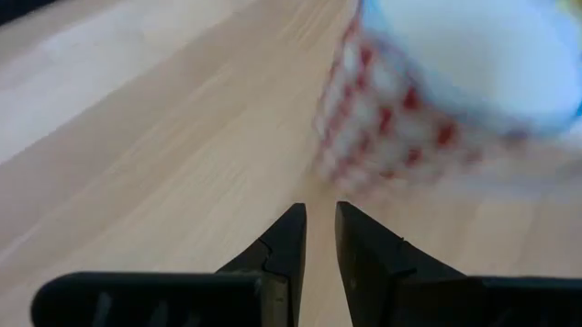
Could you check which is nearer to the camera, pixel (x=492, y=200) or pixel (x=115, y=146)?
Pixel (x=115, y=146)

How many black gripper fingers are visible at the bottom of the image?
Two fingers

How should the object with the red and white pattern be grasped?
Gently, keeping it steady

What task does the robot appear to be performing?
The robot appears to be reaching toward or moving near a container on a wooden surface.

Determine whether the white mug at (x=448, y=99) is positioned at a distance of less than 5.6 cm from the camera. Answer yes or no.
No

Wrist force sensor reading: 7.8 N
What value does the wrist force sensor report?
The wrist force sensor reports 7.8 N.

